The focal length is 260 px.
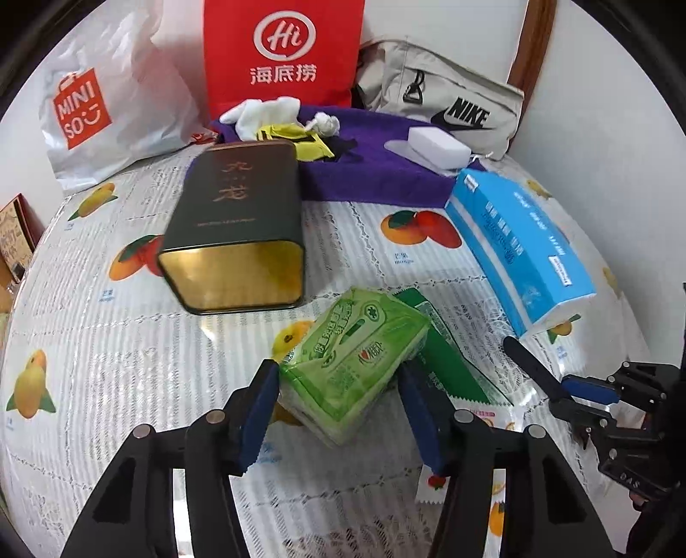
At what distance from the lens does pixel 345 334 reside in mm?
120

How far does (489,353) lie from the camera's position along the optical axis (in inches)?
6.56

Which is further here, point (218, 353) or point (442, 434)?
point (218, 353)

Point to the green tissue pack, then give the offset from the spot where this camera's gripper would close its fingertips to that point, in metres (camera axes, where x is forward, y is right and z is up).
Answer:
(356, 365), offset (-0.018, 0.008, 0.005)

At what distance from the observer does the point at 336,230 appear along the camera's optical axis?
0.22 meters

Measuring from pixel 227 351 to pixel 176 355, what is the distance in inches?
1.38

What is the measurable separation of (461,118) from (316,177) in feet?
1.08

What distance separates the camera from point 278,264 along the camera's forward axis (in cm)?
13.2

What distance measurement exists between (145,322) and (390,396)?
0.17 metres

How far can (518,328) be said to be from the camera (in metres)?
0.17

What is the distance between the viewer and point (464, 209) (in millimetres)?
223

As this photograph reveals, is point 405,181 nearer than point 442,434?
No

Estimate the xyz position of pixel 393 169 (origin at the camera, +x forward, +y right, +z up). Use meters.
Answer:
(0.220, 0.051, 0.119)

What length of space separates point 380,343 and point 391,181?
172 mm

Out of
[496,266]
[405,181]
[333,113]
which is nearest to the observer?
[496,266]

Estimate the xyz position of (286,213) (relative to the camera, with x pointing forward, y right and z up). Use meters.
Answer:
(0.129, -0.027, 0.043)

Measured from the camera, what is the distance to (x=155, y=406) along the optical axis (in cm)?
11.8

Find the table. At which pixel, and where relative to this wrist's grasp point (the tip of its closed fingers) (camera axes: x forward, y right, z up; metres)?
(129, 378), offset (-0.007, -0.134, -0.017)

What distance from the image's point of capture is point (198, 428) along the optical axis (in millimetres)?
66

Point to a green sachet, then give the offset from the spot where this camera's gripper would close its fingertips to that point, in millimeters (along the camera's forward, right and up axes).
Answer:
[446,356], offset (19, 67, -2)
